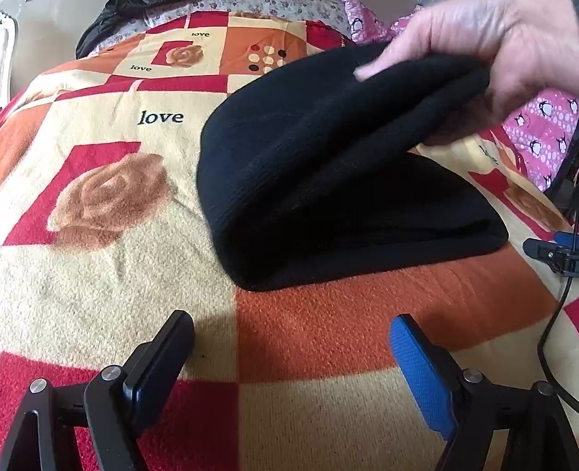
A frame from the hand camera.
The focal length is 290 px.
Depth estimate for the patterned blanket seen at <88, 276>, please. Answer in mm. Return JSON. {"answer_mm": 128}
For this photo, is the spot at <189, 176> or the spot at <133, 258> closer to the camera? Return JSON. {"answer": "spot at <133, 258>"}
Is the spot at <113, 297> set back farther from the camera than the spot at <341, 272>? Return JSON. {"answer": false}
